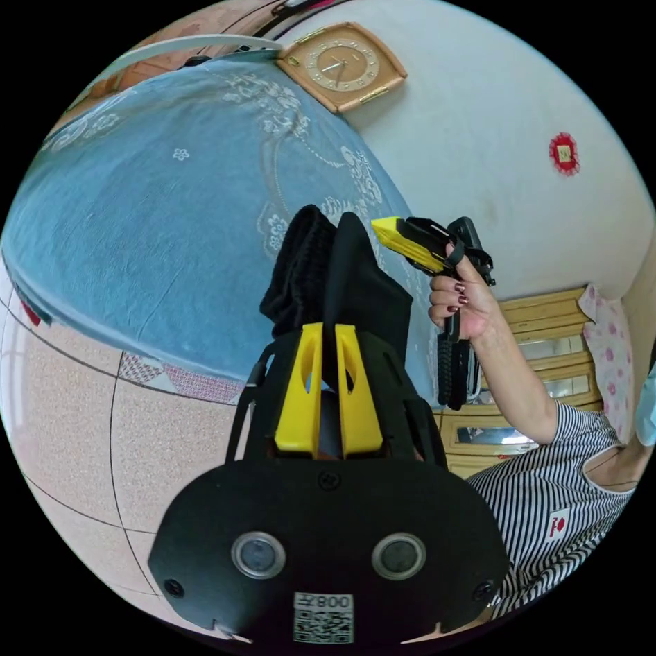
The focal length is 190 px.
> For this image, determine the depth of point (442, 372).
47.4 inches
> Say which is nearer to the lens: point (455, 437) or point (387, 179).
point (387, 179)
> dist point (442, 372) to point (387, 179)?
52.2 inches
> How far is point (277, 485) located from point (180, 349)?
9.8 inches
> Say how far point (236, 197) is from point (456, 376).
57.9 inches
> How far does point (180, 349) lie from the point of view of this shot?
8.4 inches
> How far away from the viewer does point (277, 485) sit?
1.7 inches
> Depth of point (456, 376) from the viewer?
45.3 inches
